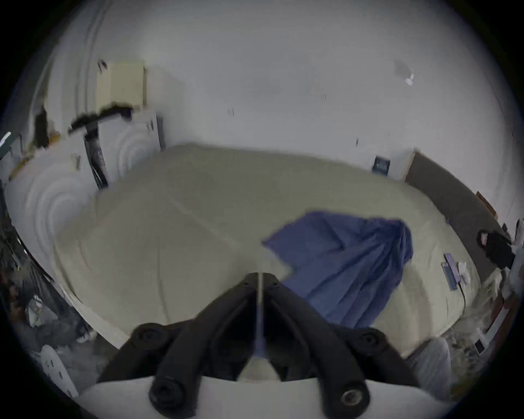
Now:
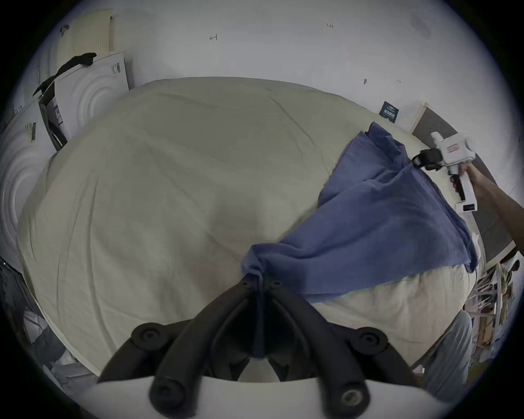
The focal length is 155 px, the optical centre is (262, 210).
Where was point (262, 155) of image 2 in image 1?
[261, 234]
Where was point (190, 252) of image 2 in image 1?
[224, 282]
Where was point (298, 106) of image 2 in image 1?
[292, 186]
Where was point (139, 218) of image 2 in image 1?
[197, 264]
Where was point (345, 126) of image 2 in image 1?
[325, 200]
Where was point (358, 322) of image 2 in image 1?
hidden
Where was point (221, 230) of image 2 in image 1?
[238, 273]
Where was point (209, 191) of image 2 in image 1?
[233, 254]
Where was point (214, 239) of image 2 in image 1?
[235, 277]
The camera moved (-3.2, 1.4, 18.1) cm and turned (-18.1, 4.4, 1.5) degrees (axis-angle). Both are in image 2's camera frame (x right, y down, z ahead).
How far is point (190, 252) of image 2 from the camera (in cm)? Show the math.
Same point in image 1: (224, 282)
Lens distortion: too large to triangulate
Estimated depth: about 12.3 cm
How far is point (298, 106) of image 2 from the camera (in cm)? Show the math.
Same point in image 1: (292, 186)
Lens distortion: too large to triangulate
Estimated depth: about 36.4 cm
